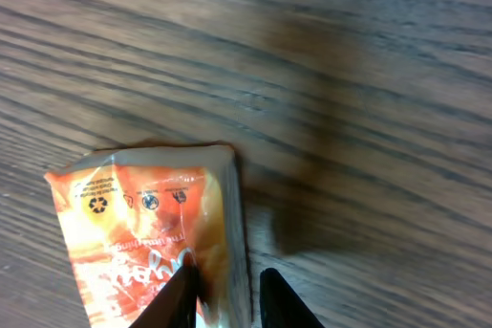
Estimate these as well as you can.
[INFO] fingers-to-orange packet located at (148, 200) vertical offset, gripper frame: Up 2.6 cm.
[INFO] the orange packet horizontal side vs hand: Left.
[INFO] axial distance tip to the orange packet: 0.6 cm.
